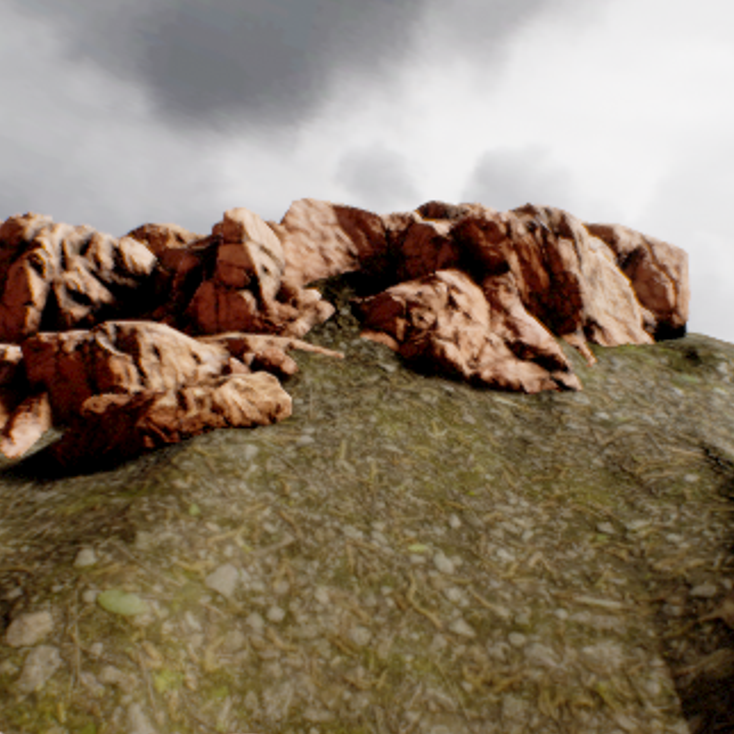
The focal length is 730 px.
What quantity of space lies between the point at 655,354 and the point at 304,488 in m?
36.8

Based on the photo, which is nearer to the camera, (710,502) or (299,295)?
(710,502)

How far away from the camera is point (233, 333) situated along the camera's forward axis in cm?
5051

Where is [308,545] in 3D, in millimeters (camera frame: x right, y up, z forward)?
(-2230, -7211, 29108)

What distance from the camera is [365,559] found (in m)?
29.1

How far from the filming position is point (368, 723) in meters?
21.8

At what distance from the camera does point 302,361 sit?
4610 centimetres

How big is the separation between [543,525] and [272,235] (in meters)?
32.1

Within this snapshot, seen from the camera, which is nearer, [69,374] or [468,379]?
[69,374]

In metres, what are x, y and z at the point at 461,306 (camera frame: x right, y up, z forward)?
(6.89, 4.19, 51.73)

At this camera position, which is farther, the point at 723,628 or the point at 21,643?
the point at 723,628

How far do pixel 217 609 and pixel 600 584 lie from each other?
15053 millimetres

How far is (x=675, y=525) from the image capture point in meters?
32.0

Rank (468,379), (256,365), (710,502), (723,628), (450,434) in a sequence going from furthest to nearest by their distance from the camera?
(468,379) → (256,365) → (450,434) → (710,502) → (723,628)

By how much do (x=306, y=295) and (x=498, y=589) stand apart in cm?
3016

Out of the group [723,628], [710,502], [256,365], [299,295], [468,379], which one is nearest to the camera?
[723,628]

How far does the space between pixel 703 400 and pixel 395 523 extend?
30.2 meters

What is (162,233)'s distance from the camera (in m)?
62.7

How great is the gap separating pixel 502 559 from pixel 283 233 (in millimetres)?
35176

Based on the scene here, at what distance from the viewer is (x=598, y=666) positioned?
24097mm

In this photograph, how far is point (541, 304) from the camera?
56.2 meters

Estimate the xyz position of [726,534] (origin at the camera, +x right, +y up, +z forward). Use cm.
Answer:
(1559, -729, 3021)

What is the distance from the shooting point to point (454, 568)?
2923cm
